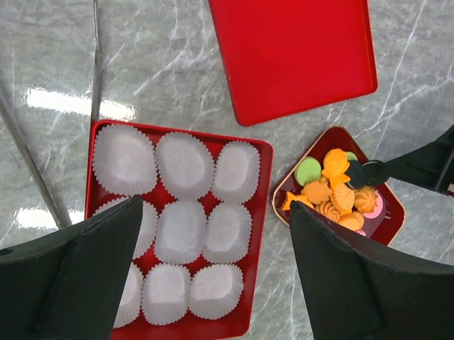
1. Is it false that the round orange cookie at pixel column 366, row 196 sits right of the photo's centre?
no
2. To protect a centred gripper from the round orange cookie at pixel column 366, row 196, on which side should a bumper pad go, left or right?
right
